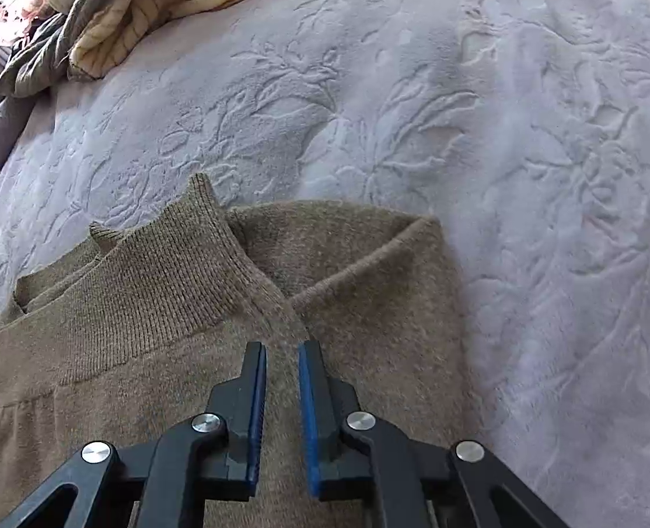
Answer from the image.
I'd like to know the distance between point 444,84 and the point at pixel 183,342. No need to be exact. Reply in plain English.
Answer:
Straight line: 185 mm.
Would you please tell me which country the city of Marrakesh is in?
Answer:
Morocco
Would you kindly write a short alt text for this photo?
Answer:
A black gripper with blue-edged fingers hovers over a brown knitted garment on a pale, floral-embossed bedcover.
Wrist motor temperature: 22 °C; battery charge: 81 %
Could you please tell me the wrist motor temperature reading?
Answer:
22 °C
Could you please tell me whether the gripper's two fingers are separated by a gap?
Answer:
Yes, they are.
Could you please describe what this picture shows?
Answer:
A black two-fingered gripper reaches over a brown knitted garment lying on a pale lilac cover with an embossed floral pattern, with more bunched fabric in the top left corner.
